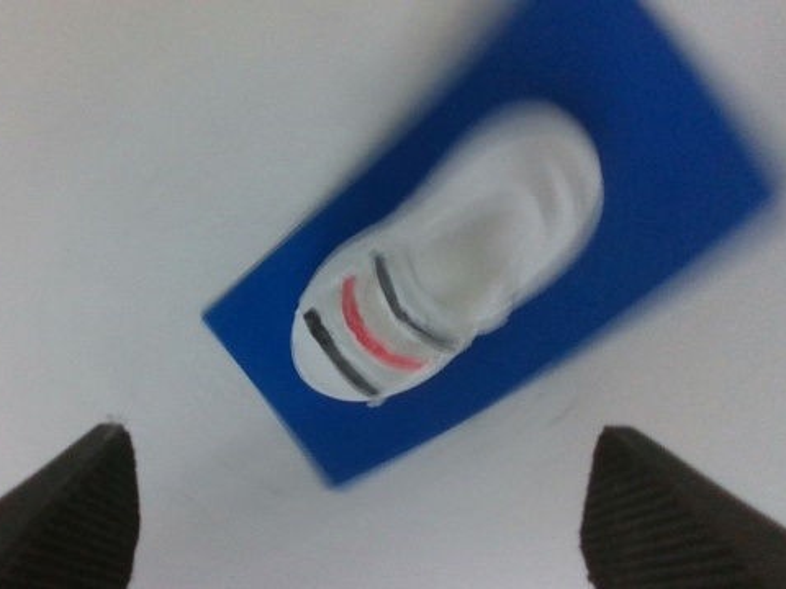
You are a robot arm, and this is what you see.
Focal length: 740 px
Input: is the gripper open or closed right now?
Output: the gripper is open, with its two dark fingers spread well apart.
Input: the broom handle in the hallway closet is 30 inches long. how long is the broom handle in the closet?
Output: the broom handle is 30 inches long.
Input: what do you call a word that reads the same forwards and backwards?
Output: a word that reads the same both ways is called a palindrome.
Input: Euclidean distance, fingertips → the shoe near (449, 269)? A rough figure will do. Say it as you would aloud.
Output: Twelve centimetres.
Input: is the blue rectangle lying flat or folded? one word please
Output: flat
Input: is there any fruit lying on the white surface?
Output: no, there isn't
